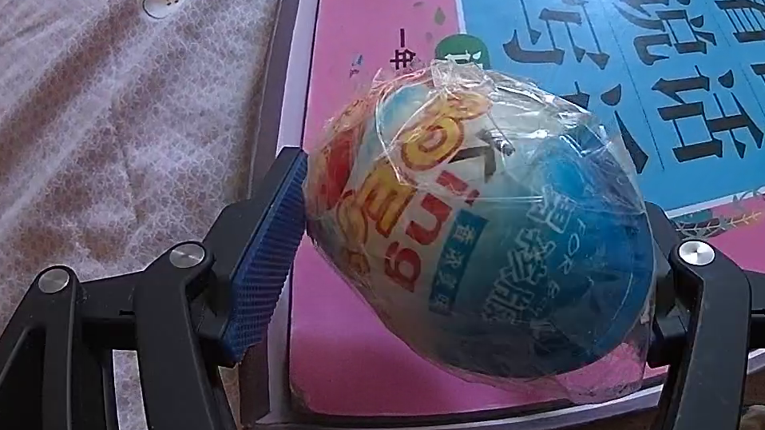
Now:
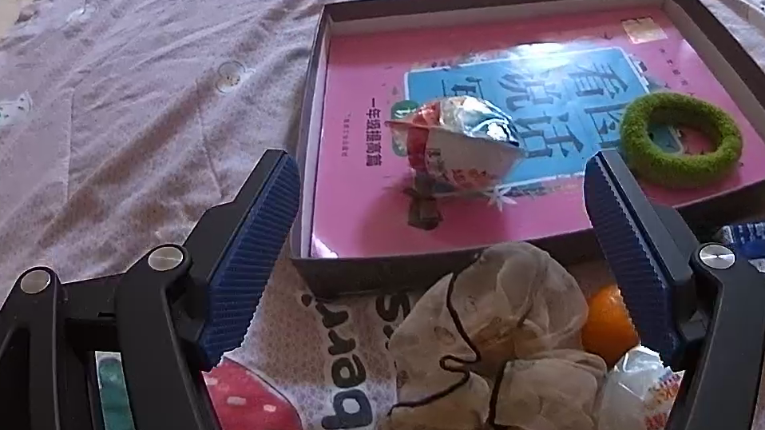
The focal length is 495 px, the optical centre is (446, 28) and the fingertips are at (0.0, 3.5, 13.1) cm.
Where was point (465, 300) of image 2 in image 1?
out of view
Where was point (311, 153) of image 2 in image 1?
[289, 131]
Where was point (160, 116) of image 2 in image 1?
[56, 61]
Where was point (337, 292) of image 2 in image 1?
out of view
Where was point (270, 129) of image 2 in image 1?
[221, 84]
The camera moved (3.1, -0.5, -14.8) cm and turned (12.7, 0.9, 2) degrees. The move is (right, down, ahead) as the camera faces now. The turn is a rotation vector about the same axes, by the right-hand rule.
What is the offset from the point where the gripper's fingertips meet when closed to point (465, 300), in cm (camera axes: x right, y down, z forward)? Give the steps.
Same point in image 1: out of view, so can't triangulate
Estimated depth ≈ 16.6 cm
Right of the camera ≈ 0.7 cm
Down from the camera ≈ 10.2 cm
Offset = (right, down, depth) - fingertips = (0.7, 10.2, 16.6) - (0.0, 3.5, 13.1) = (0.7, 6.7, 3.5) cm
Is that point where the fingertips would close? no
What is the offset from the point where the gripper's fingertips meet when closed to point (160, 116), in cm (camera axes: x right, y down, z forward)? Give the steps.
Same point in image 1: (56, 61)
Lens distortion: too large to triangulate
Estimated depth ≈ 30.2 cm
Right of the camera ≈ -20.2 cm
Down from the camera ≈ 6.2 cm
Offset = (right, down, depth) - fingertips = (-20.2, 6.2, 30.2) - (0.0, 3.5, 13.1) = (-20.2, 2.7, 17.1) cm
Is that point where the fingertips would close? no
